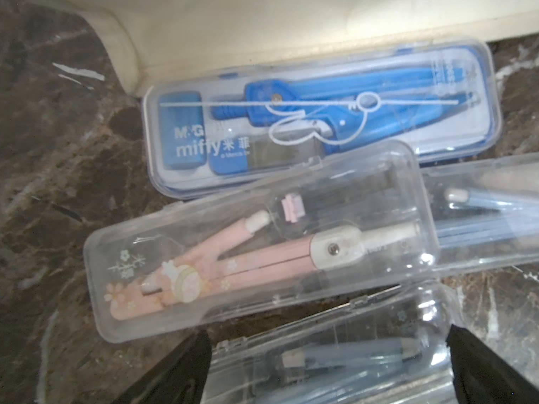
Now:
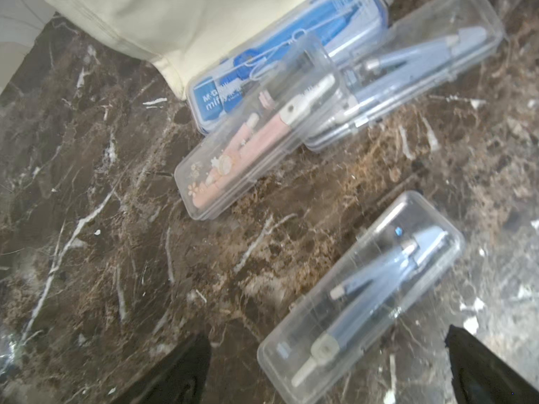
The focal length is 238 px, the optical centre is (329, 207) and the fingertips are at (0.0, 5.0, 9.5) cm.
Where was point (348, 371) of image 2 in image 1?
out of view
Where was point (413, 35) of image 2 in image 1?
[520, 180]
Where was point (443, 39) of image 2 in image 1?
out of view
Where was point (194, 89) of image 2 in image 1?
[161, 105]
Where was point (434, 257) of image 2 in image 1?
out of view
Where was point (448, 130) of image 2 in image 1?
[514, 317]
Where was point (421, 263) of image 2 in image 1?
out of view
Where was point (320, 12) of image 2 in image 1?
[410, 80]
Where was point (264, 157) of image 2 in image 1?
[265, 300]
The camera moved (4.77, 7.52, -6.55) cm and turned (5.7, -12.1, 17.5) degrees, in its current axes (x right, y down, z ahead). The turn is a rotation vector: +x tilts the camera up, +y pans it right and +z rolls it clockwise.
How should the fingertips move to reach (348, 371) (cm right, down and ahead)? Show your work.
Match in image 1: out of view, so can't triangulate
Depth ≈ 15.0 cm
Right of the camera ≈ 1.2 cm
Down from the camera ≈ 9.7 cm
Offset = (right, down, depth) - fingertips = (1.2, 9.7, 15.0) - (0.0, 5.0, 9.5) = (1.2, 4.7, 5.5) cm
Is that point where the fingertips would close? no
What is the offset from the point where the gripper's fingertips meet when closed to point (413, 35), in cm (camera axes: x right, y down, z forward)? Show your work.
Match in image 1: (520, 180)
Lens distortion: small
Corrected for the turn = (520, 180) rotated by (-5.7, 12.1, -17.5) degrees = (596, 124)
Parallax in x = 596 - 413 = 183 px
Pixels from centre = 596 - 329 = 267 px
Depth = (focal length * move right - pixels from centre * move ahead) / parallax = (238 * 4.77 - 267 * (-6.55)) / 183 = (1135.26 - (-1748.85)) / 183 = 2884.11 / 183 = 15.8 cm
Right of the camera ≈ 5.6 cm
Down from the camera ≈ -10.8 cm
Offset = (right, down, depth) - fingertips = (5.6, -10.8, 15.8) - (0.0, 5.0, 9.5) = (5.6, -15.8, 6.3) cm
Is that point where the fingertips would close? no
